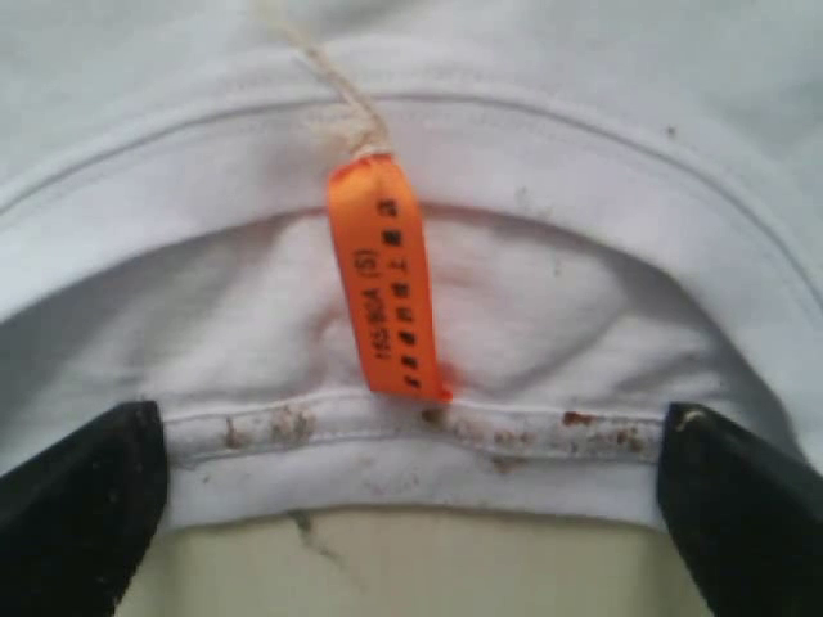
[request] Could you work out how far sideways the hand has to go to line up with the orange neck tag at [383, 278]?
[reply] Maybe 5 mm left.
